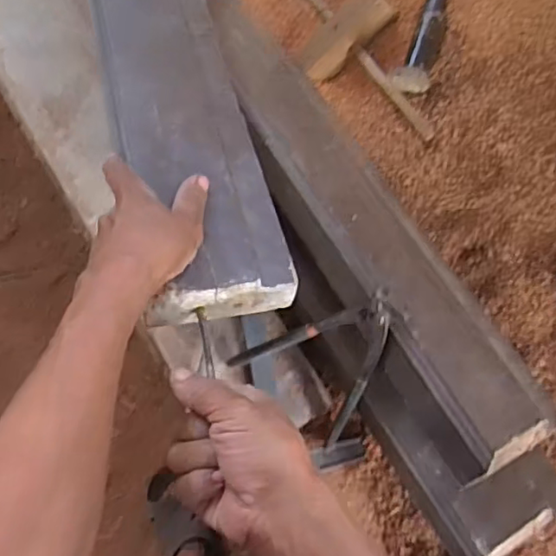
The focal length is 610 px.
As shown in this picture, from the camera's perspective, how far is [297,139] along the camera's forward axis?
0.678 metres

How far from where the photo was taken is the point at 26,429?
1.133 feet

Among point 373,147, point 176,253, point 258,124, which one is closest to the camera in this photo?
point 176,253

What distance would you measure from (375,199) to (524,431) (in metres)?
0.274

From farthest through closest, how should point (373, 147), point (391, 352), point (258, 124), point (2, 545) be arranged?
point (373, 147) > point (258, 124) > point (391, 352) > point (2, 545)

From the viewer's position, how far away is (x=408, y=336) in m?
0.581

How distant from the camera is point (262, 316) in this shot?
704 mm

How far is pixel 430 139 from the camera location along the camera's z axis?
732mm

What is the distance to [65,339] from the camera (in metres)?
0.380

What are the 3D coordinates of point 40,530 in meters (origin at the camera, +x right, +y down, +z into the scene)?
(-0.122, 0.129, 0.320)

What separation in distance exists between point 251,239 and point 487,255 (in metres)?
0.318

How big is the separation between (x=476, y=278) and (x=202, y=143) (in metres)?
0.354

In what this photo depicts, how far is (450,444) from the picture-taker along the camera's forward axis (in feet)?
1.863

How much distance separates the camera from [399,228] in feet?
2.160

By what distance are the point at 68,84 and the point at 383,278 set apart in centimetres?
46.7

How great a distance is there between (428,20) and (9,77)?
521 millimetres

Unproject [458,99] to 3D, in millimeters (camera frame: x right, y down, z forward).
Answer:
(218, -216, 734)

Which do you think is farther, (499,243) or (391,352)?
(499,243)

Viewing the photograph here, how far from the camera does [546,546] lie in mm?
688

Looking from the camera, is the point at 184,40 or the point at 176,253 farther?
the point at 184,40

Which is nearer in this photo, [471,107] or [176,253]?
[176,253]

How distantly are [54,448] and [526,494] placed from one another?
0.464 meters

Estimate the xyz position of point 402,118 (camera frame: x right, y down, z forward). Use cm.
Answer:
(15.3, -19.5, 74.5)
